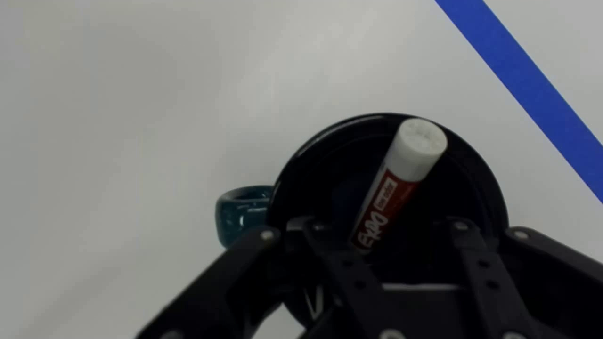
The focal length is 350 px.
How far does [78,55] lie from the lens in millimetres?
235

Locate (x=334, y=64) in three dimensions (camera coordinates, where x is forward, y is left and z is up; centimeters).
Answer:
(22.9, -2.0, 7.0)

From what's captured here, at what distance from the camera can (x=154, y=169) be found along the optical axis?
0.240 m

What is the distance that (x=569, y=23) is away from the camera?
21.9 centimetres

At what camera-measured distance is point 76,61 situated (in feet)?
0.772

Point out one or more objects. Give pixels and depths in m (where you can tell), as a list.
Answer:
- cup (325,134)
- marker (393,188): 0.146 m

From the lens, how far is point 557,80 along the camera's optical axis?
224 mm

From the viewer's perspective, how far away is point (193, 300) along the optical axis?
0.291ft

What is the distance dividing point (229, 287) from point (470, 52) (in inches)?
8.39

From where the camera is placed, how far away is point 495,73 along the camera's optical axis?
8.86 inches

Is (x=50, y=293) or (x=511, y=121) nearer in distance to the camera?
(x=511, y=121)

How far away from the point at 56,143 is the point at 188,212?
0.339 feet

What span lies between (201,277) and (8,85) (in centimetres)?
24.1

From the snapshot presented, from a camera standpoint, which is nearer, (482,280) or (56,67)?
(482,280)

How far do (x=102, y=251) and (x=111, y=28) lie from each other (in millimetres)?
155

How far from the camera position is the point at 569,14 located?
21.8 cm

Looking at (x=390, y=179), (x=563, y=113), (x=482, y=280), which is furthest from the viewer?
(x=563, y=113)

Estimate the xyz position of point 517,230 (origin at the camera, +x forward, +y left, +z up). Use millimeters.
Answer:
(120, -74, -21)
